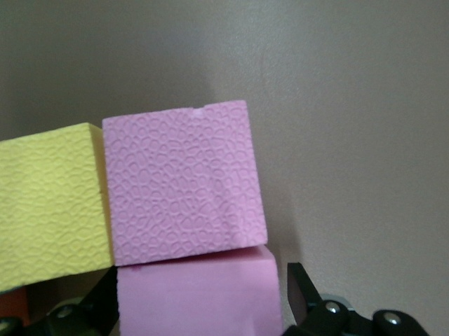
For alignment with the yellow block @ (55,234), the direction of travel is left.
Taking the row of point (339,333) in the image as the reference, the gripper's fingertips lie above it.
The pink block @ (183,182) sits 7.8 centimeters from the gripper's fingertips.
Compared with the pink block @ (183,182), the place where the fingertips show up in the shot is lower.
